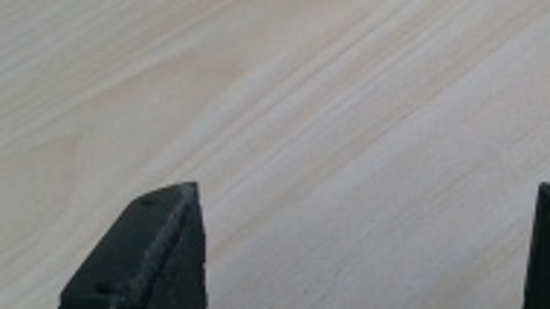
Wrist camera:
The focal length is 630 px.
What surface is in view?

It's a pale surface with a streaky wood grain.

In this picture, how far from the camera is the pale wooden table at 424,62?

7.5in

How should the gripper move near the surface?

Lower it slowly and stop before the fingertips press or scrape against the surface.

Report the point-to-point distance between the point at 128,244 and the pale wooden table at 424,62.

5.2in

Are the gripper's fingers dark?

Yes, the fingers at the bottom of the view are black or very dark.

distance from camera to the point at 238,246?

6.6in

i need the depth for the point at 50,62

8.6in

